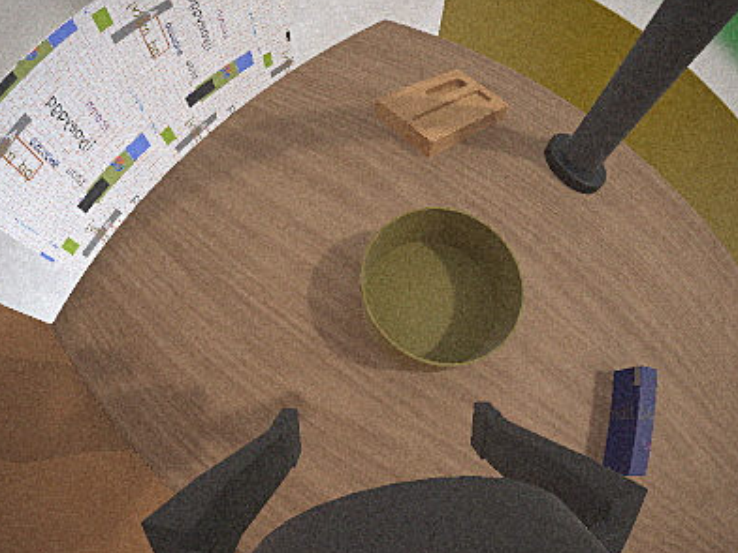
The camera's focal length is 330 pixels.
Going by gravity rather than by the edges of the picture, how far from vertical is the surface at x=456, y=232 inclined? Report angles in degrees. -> 1°
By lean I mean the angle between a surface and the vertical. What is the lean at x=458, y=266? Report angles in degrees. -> 89°
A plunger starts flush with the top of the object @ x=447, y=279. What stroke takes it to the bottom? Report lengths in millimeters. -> 53 mm
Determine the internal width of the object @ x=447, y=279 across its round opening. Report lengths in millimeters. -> 120 mm
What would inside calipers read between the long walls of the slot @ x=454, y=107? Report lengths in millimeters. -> 24 mm
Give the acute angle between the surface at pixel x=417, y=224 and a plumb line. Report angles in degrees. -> 1°
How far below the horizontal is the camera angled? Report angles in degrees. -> 68°
